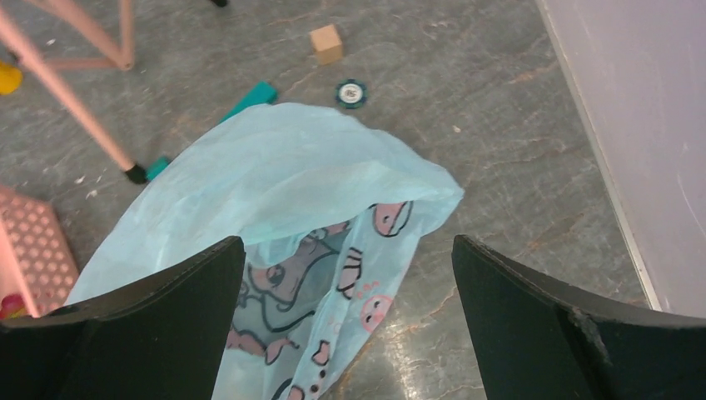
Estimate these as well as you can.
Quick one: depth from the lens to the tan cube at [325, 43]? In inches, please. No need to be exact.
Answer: 17
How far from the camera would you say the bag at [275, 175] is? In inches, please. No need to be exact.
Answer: 11
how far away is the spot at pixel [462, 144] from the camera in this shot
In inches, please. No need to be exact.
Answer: 17
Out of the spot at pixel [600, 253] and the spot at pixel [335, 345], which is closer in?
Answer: spot at pixel [335, 345]
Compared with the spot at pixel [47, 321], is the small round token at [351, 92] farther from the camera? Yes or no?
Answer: yes
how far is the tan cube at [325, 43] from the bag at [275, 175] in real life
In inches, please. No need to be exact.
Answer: 9
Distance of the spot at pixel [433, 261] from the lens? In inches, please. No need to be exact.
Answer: 15
